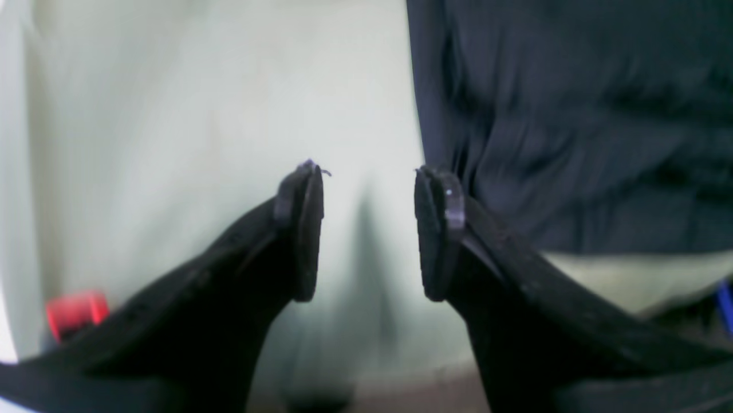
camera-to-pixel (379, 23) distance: 20 centimetres.
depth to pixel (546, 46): 21 centimetres.
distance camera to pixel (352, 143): 20 centimetres.
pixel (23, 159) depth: 19 centimetres.
